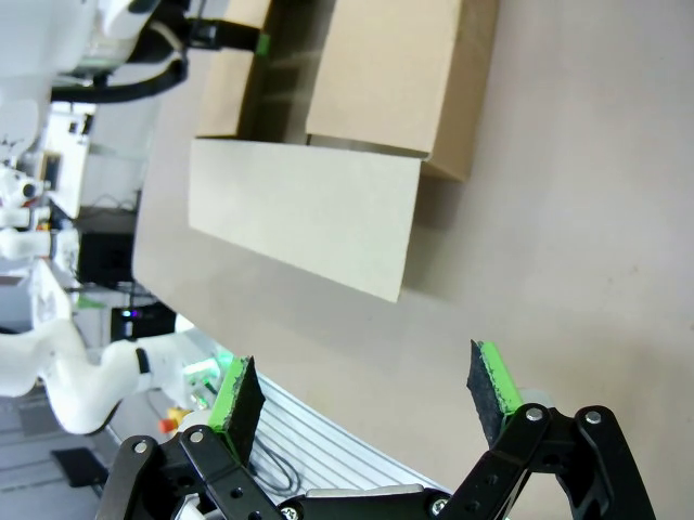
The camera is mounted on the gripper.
Operator: distance from camera to the spot at (563, 294)?
Robot: In this image, the depth of the spot at (563, 294) is roughly 32.8 cm.
Operator: Depth reading at the spot at (352, 41)?
Robot: The distance between the camera and the spot at (352, 41) comes out to 31.9 cm.
Operator: How much distance lies between the spot at (98, 307) and the spot at (589, 114), point to point?
Robot: Straight-line distance, the spot at (98, 307) to the spot at (589, 114): 338.5 cm.
Operator: Find the depth of the spot at (98, 307).
Robot: The distance between the lens and the spot at (98, 307) is 277.1 cm.
Operator: Tell me the distance between the camera and the spot at (370, 90).
Robot: From the viewpoint of this photo, the spot at (370, 90) is 31.5 cm away.
